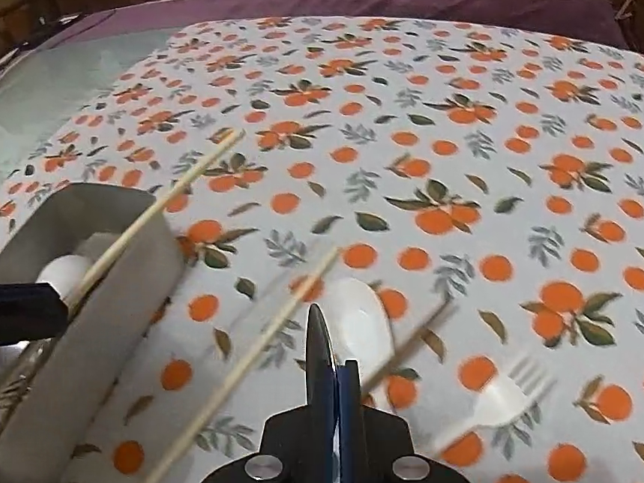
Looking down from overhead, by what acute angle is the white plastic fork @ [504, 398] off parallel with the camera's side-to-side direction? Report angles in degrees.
35 degrees
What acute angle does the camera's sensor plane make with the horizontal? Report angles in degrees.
45 degrees
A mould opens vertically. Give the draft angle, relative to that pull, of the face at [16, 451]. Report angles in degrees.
2 degrees
